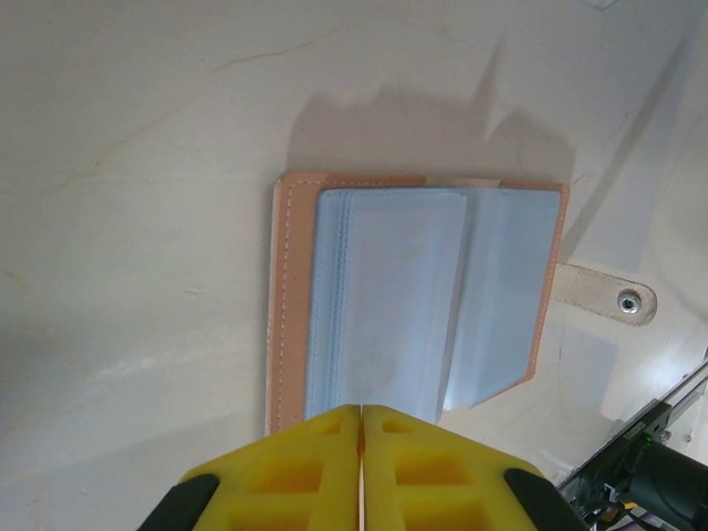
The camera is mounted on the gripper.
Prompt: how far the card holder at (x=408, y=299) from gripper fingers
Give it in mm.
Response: 64 millimetres.

